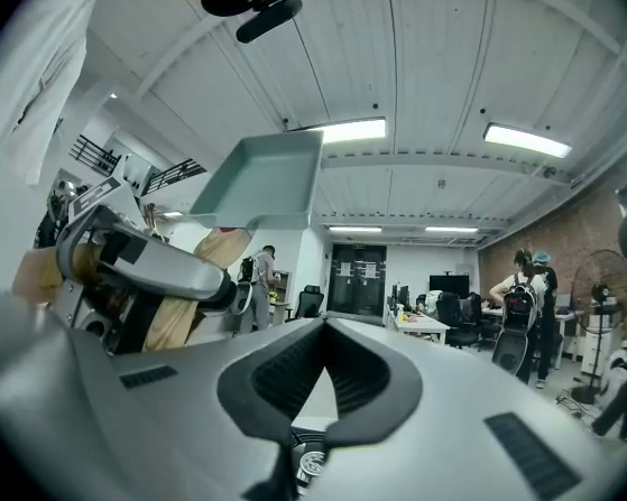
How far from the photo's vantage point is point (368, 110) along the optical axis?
4.435 feet

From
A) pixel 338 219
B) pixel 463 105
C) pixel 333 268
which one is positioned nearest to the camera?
pixel 463 105

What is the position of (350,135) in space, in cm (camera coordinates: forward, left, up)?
(131.4, -32.4, 104.7)

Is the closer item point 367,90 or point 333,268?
point 367,90

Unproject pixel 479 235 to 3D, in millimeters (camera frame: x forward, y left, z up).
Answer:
(3179, -4209, 302)

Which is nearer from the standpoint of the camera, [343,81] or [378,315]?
[343,81]

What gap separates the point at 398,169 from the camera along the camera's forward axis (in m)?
2.134

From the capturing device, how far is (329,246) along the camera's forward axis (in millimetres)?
4918

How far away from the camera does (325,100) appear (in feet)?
4.354

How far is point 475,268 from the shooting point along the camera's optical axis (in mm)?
3450

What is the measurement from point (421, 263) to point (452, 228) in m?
1.519

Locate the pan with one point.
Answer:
[266, 184]

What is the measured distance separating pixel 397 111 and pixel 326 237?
12.217 feet

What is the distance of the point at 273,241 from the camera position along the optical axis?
143.96 inches

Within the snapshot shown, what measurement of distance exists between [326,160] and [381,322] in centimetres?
411.0

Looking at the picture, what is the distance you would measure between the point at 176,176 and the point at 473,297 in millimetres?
7292

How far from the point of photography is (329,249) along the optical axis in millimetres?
4920

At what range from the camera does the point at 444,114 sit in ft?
3.684
